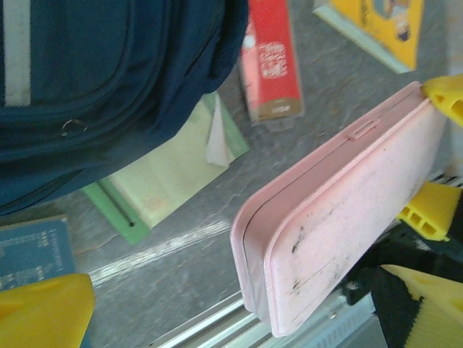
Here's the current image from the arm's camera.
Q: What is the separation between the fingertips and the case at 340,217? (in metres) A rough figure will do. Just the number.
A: 0.08
